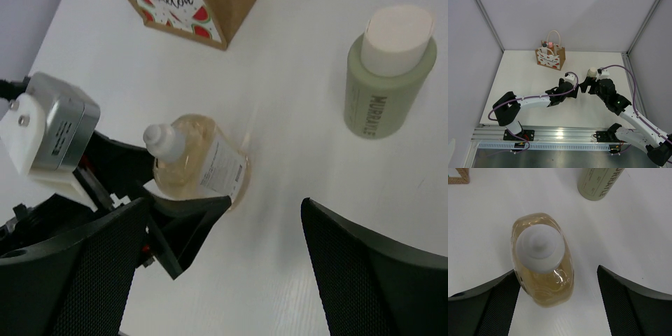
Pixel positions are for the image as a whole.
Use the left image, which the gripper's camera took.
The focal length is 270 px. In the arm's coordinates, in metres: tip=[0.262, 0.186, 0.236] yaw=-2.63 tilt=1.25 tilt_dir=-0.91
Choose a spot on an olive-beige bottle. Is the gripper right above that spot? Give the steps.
Olive-beige bottle: pixel (387, 78)
Going straight down, the gripper lands at: (295, 235)
Offset right in the picture ~ 0.108 m
Offset up in the picture ~ 0.114 m
Picture right, in the arm's axes = (cos(yaw), sin(yaw)) = (cos(-2.63), sin(-2.63)) = (-0.872, -0.490)
Picture up, in the arm's axes = (-sin(yaw), cos(yaw)) = (0.490, -0.872)
Move = offset right * picture right + offset up * picture up = 0.108 * (-0.872, -0.490) + 0.114 * (0.490, -0.872) = (-0.038, -0.152) m
Target = tip + move = (0.262, 0.186) + (-0.038, -0.152) = (0.224, 0.034) m
Distance to move = sqrt((-0.038)**2 + (-0.152)**2) = 0.157 m
Lined up (within 0.02 m)? 0.157 >= 0.02, so no
